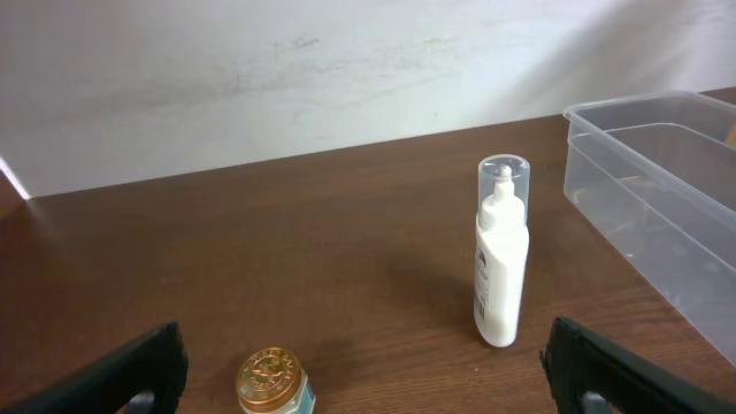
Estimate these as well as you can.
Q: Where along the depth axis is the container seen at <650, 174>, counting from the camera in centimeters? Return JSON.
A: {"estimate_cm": 27.3}
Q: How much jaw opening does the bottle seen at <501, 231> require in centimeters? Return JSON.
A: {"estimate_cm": 3.0}
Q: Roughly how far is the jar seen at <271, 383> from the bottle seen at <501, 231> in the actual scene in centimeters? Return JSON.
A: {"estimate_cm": 16.4}
